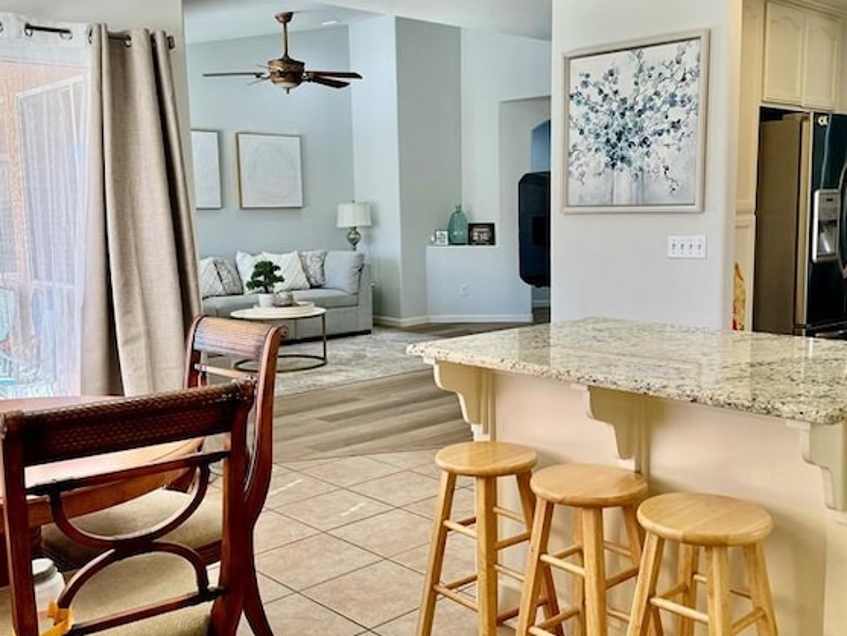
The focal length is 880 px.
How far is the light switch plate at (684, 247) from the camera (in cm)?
427.7
